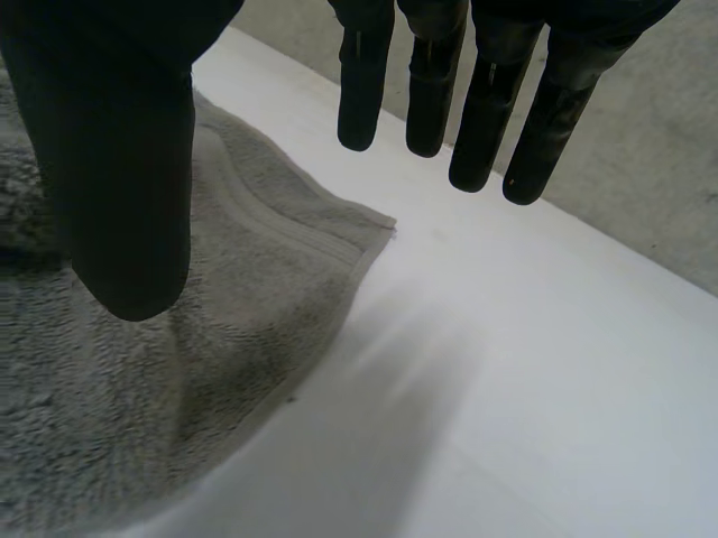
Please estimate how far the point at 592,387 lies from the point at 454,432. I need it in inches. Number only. 5.2
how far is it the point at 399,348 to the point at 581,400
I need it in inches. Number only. 4.9
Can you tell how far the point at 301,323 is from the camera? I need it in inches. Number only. 9.0
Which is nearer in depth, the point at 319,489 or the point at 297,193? point at 319,489
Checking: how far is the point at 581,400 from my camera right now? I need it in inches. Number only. 10.7
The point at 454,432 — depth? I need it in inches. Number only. 8.4
